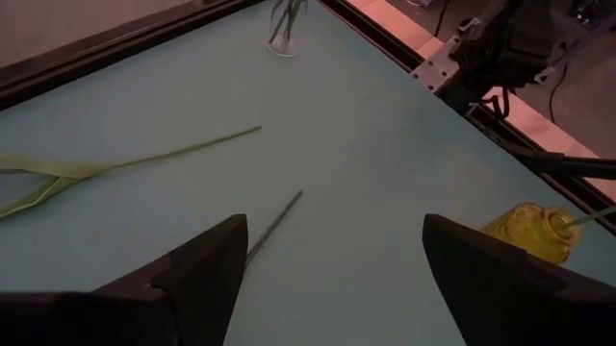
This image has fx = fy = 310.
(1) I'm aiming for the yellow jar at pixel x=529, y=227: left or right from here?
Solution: From what I can see, right.
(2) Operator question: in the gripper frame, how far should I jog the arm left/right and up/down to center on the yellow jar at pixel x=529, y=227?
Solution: The gripper should go 231 mm right and 114 mm down.
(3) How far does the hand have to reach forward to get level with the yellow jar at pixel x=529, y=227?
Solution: Close to 204 mm.
